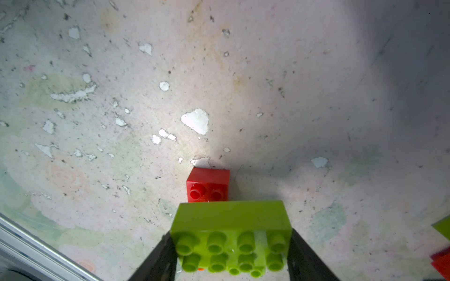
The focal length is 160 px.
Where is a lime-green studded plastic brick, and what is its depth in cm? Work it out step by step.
Pixel: (233, 237)
Edge pixels: (173, 240), (290, 239)
Size in pixels = sqrt((290 - 173)**2 + (240 - 239)**2) = 117 px
Physical size ~ 6.2 cm
Distance from the camera = focal length * physical size / size in pixels = 160 * 6.2 / 117 = 8.5 cm
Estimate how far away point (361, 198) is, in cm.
13.6
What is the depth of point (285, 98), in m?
0.112
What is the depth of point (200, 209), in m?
0.091
